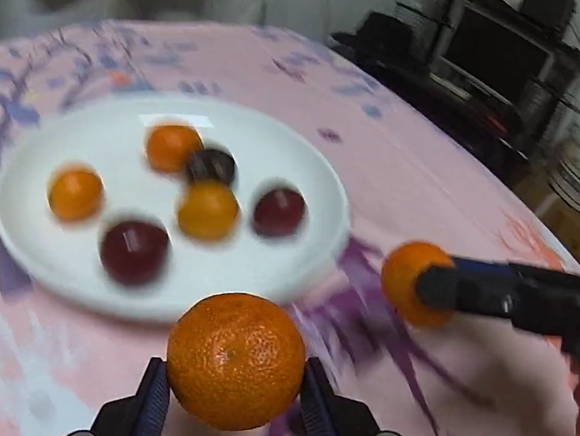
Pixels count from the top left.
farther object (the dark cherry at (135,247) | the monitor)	the monitor
